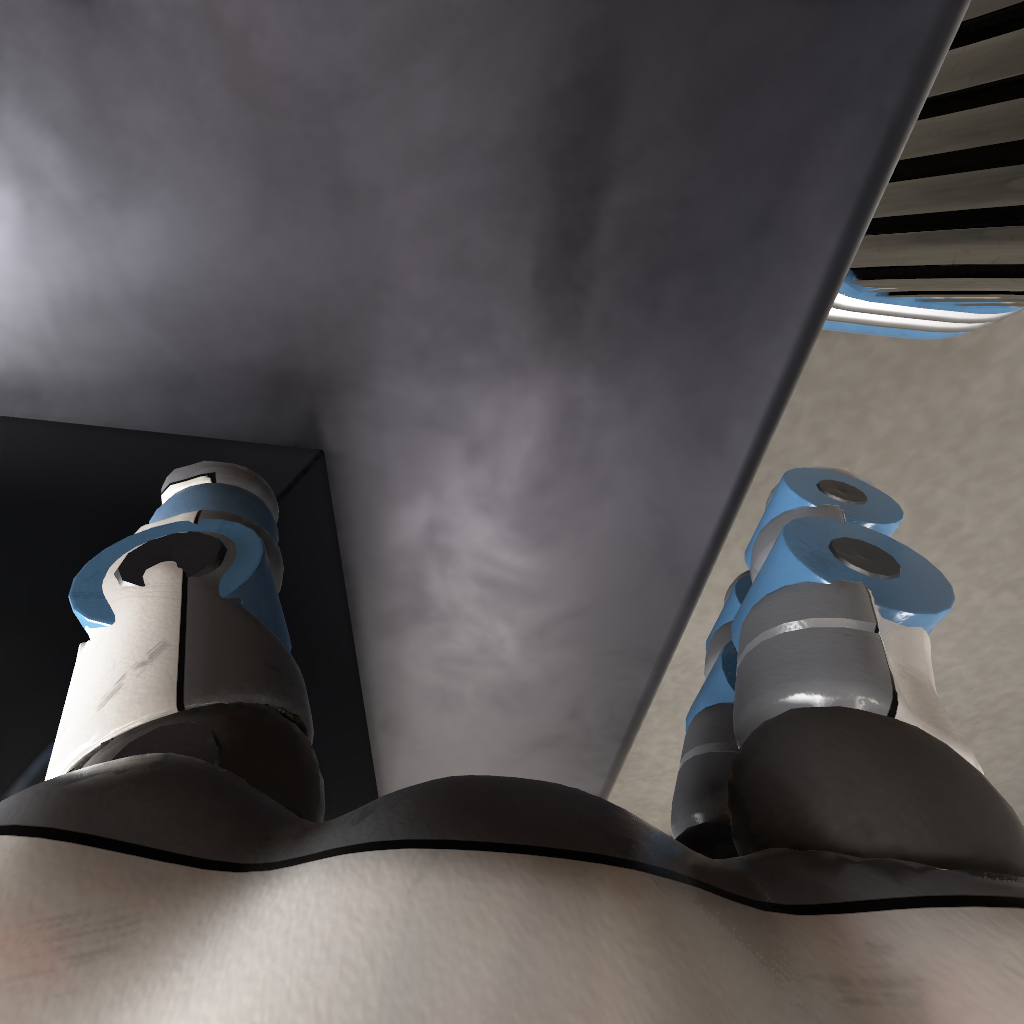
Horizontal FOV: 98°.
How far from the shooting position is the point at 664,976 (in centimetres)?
2.5

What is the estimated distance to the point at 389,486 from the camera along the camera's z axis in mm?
190

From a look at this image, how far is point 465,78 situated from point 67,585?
0.541ft

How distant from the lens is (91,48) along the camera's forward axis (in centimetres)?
11.8

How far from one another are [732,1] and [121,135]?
0.551 ft

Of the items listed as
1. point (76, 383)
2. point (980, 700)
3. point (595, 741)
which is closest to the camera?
point (76, 383)

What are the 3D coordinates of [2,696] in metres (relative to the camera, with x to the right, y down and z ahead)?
(-0.098, 0.036, 0.086)

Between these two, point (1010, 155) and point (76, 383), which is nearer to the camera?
point (76, 383)

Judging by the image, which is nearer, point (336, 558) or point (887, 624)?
point (887, 624)

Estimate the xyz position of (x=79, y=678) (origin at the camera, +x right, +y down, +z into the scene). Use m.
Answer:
(-0.057, 0.022, 0.058)

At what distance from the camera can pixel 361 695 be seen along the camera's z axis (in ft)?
0.884

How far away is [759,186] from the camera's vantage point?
0.128 m

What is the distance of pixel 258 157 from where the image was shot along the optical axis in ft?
0.425

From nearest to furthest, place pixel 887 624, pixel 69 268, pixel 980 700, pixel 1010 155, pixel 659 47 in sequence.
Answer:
pixel 887 624 → pixel 659 47 → pixel 69 268 → pixel 1010 155 → pixel 980 700

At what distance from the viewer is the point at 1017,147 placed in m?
0.442

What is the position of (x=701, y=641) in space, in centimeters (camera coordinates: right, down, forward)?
(62.3, 42.6, 146.6)

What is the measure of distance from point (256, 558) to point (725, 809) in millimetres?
85

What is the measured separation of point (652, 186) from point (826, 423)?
114.8 cm

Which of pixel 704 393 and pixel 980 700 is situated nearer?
pixel 704 393

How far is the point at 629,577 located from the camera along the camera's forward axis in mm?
212

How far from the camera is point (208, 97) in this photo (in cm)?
12.3

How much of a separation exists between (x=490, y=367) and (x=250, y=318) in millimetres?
84

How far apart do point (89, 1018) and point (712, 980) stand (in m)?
0.037
